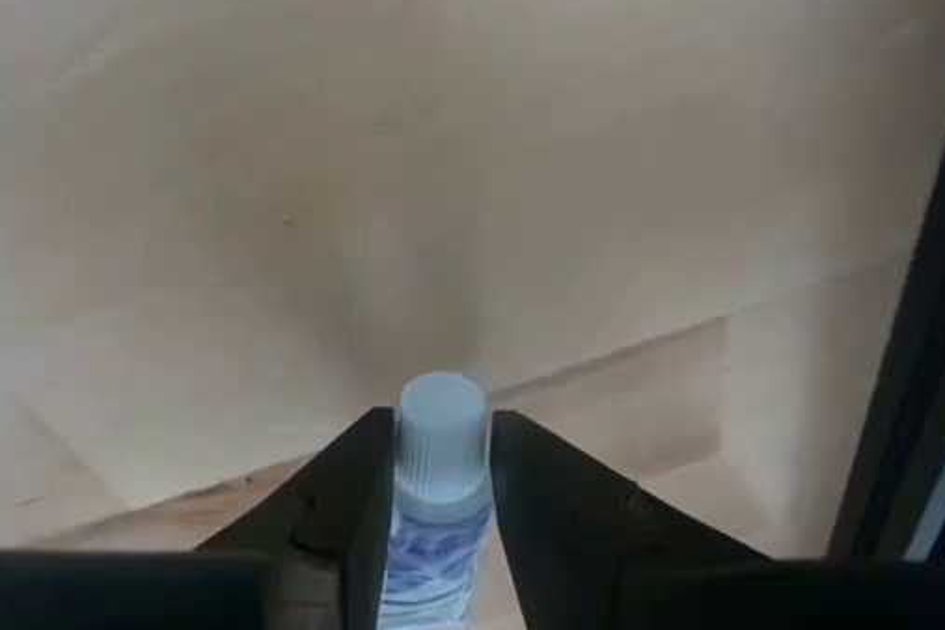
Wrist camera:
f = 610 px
Tell me whether the black rail at 925,362 sits left of the fingers. Yes or no?
no

how far is the cap at 442,438 away from the gripper tips
Give it in millimeters. Just the number.
3

Would the black rail at 925,362 remain out ahead of the end effector after it moves 55 millimeters forward? Yes or no?
no

